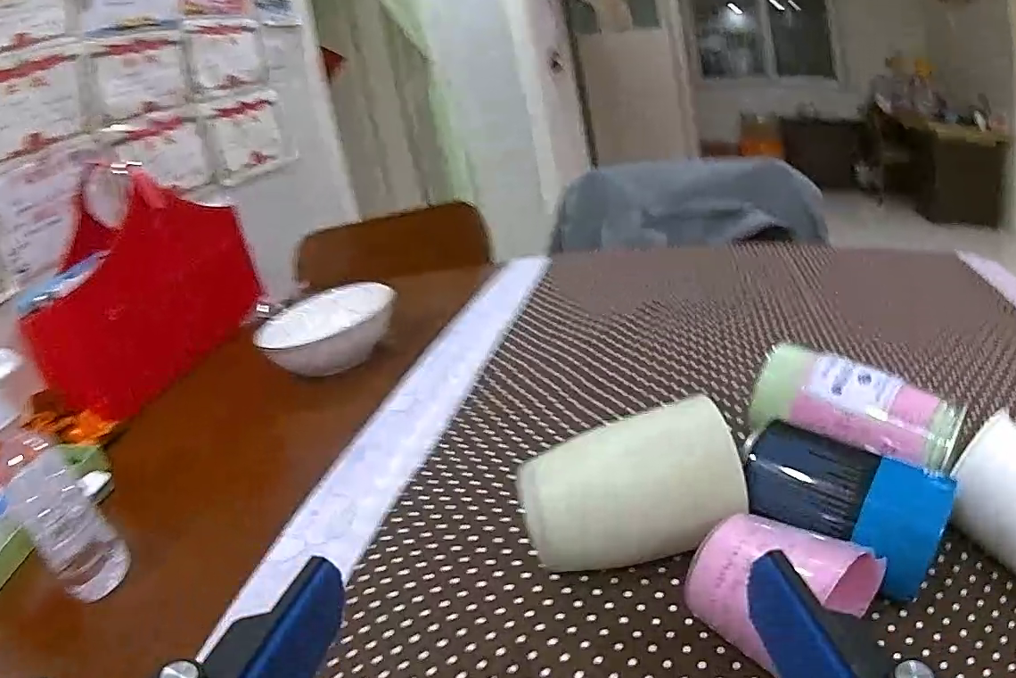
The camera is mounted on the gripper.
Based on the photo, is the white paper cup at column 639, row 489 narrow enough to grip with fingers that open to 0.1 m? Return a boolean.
True
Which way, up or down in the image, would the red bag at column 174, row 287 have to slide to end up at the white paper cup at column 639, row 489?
down
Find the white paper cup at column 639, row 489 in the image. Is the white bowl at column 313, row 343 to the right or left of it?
left
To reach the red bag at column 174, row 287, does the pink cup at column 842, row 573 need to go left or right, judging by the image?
left
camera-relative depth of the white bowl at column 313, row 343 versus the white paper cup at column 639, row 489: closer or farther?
farther
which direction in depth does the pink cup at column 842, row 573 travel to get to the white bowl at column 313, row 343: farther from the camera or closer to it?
farther
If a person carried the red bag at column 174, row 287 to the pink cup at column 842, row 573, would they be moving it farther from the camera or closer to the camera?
closer
